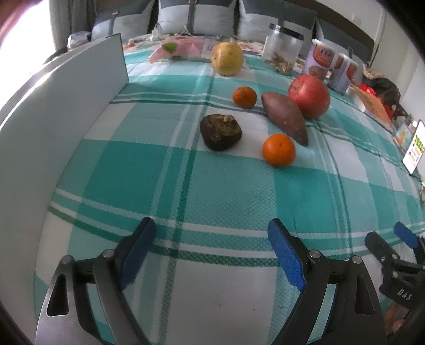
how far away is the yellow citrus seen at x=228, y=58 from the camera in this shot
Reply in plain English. From the lens, the yellow citrus seen at x=228, y=58 is about 8.6 inches away.
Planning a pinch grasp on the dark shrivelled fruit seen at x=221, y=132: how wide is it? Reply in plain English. The width across the dark shrivelled fruit seen at x=221, y=132 works out to 1.5 inches.
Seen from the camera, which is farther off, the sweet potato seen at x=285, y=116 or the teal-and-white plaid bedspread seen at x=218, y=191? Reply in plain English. When the sweet potato seen at x=285, y=116 and the teal-and-white plaid bedspread seen at x=218, y=191 are compared by camera distance, the farther is the sweet potato.
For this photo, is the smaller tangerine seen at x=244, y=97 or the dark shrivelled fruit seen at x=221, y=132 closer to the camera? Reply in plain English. Measured from the camera, the closer of the smaller tangerine seen at x=244, y=97 and the dark shrivelled fruit seen at x=221, y=132 is the dark shrivelled fruit.
